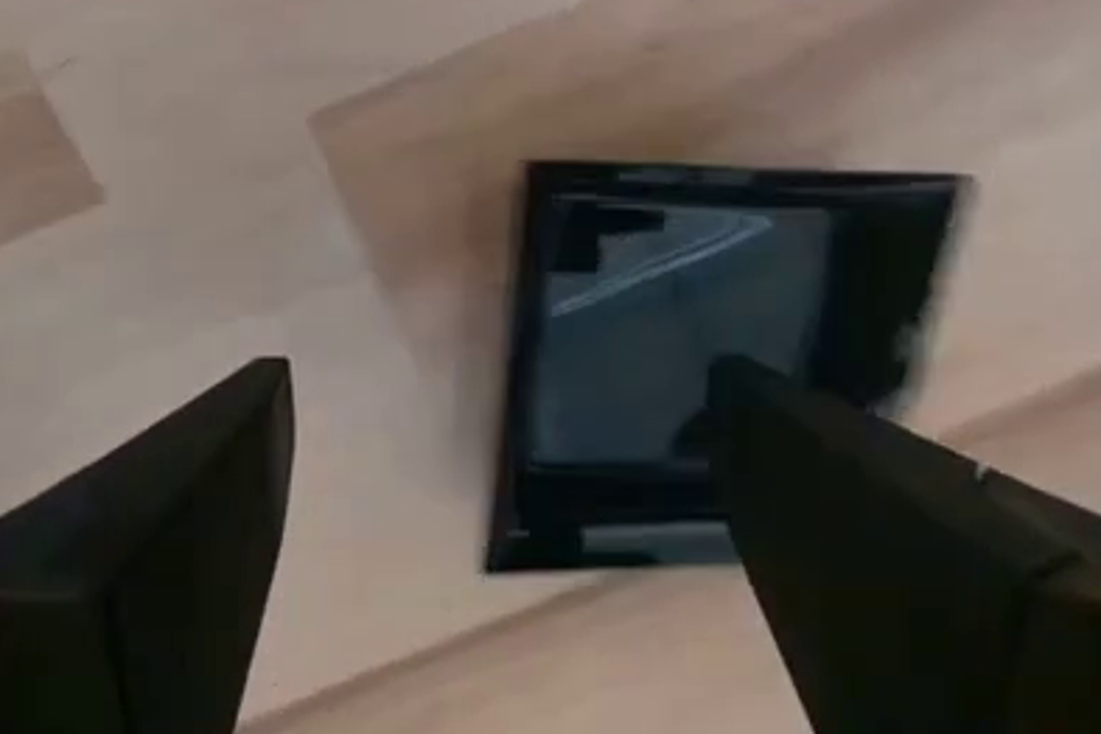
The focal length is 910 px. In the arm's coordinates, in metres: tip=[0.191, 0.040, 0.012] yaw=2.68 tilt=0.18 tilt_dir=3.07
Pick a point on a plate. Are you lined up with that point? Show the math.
Plate: pixel (642, 337)
Going straight down, the gripper lands at: (467, 332)
Gap right in the image: about 0.021 m
Gap up in the image: about 0.003 m
Image right, in the arm's axes = (cos(yaw), sin(yaw)) = (cos(2.68), sin(2.68)) = (-0.895, 0.445)
Image up, in the arm's axes = (-sin(yaw), cos(yaw)) = (-0.445, -0.895)
Move = gap right * image right + gap up * image up = 0.021 * (-0.895, 0.445) + 0.003 * (-0.445, -0.895) = (-0.020, 0.007) m
New position = tip + move = (0.191, 0.040) + (-0.020, 0.007) = (0.171, 0.047) m
Distance to move = sqrt((-0.020)^2 + 0.007^2) = 0.021 m
Lined up (within 0.02 m)? 0.021 >= 0.02, so no
